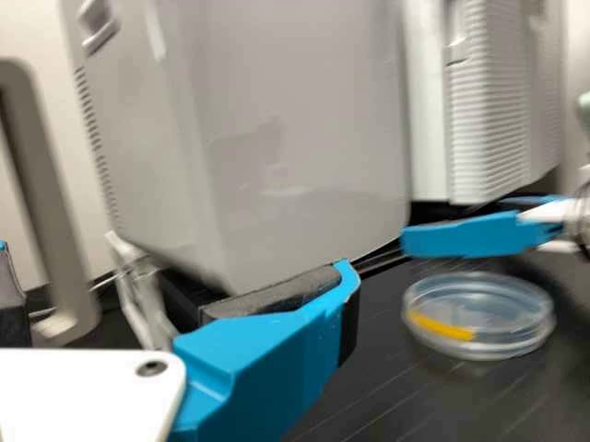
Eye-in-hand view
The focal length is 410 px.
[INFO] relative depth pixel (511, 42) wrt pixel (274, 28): 5 in
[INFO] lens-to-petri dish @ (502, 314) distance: 12 in
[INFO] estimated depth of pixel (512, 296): 13 in
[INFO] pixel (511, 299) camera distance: 13 in
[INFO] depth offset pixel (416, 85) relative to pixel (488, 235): 5 in
